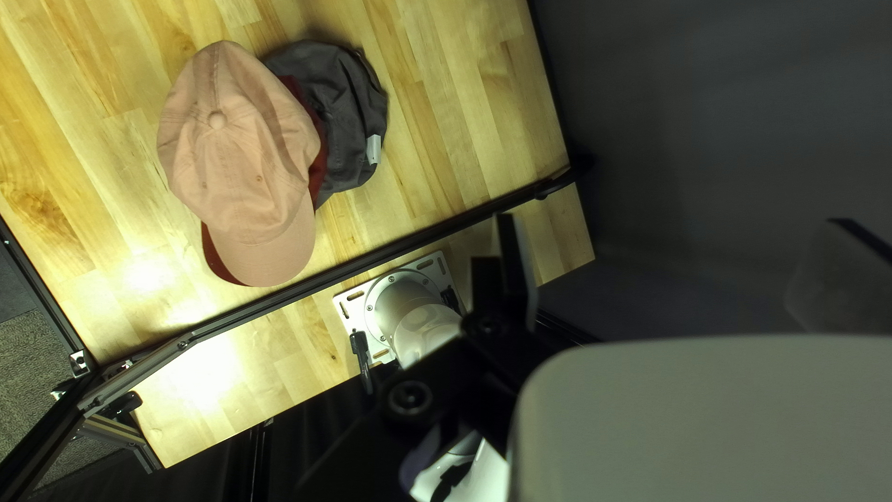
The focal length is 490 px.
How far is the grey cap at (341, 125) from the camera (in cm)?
59.6
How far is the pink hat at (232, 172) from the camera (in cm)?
53.9
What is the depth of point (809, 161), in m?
0.469
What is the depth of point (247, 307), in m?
0.686
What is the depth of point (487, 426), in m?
0.106
